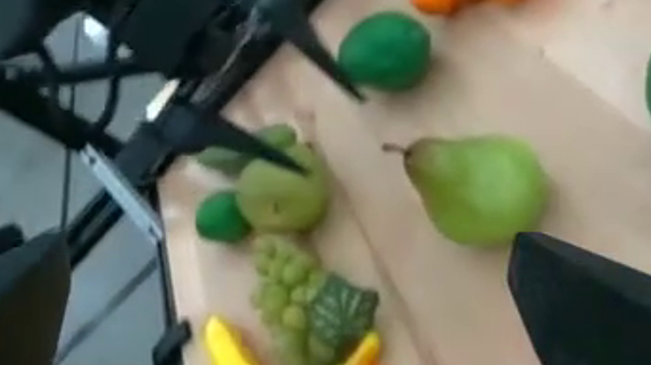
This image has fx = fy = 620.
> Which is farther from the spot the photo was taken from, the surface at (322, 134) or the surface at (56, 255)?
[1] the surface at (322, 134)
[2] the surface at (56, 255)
1
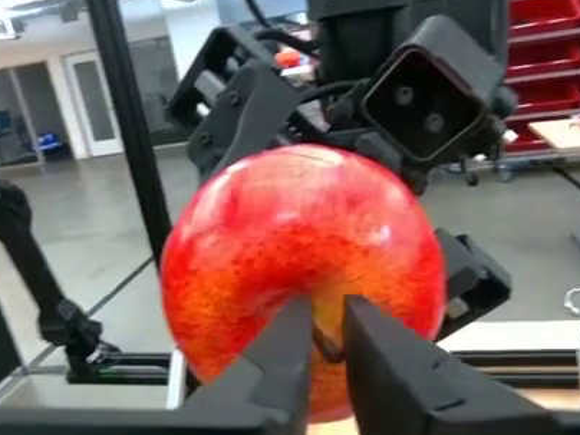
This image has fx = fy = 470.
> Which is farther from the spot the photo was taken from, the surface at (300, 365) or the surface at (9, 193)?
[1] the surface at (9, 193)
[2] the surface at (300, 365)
1
